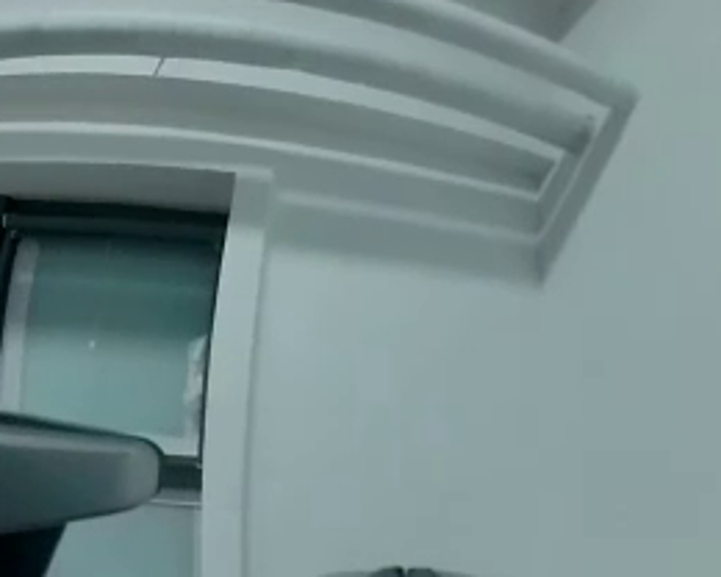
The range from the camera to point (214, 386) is 1.09 meters.
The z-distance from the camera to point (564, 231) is 1.30 meters.
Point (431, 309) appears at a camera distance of 1.29 meters.
